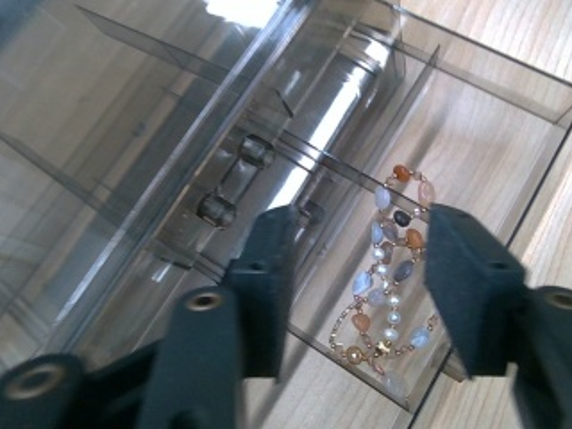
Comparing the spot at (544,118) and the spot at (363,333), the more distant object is the spot at (544,118).
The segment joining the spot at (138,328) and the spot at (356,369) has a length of 10 centimeters.
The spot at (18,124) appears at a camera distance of 20 centimeters.
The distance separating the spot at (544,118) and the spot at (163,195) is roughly 19 centimeters.
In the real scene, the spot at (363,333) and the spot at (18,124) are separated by 19 centimeters, point to point.
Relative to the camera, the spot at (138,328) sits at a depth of 14 centimeters.
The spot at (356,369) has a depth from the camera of 19 centimeters.
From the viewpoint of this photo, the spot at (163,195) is 12 centimeters away.
